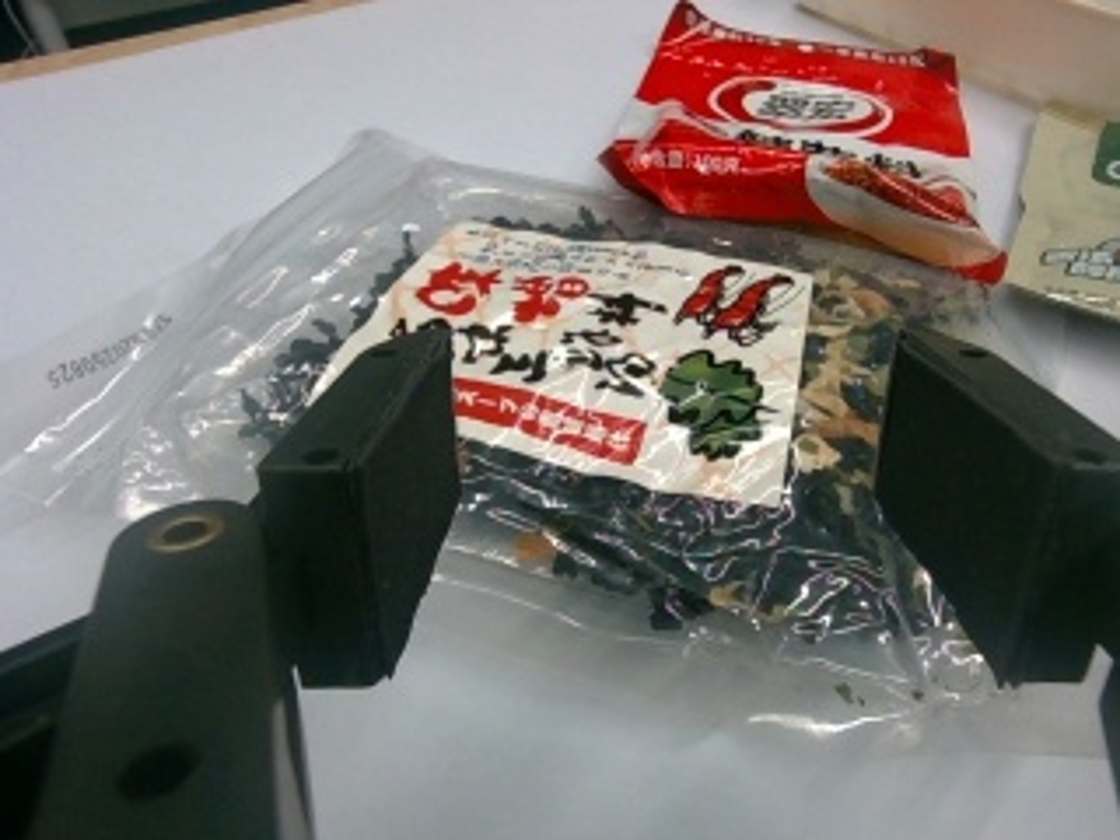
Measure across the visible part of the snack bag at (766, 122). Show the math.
Real size ≈ 15.3 cm
Edge pixels: (638, 94), (966, 167)
Size in pixels = sqrt((966 - 638)^2 + (167 - 94)^2) = 336 px
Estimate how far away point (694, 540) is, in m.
0.168
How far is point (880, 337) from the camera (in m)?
0.219
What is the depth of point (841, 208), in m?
0.265
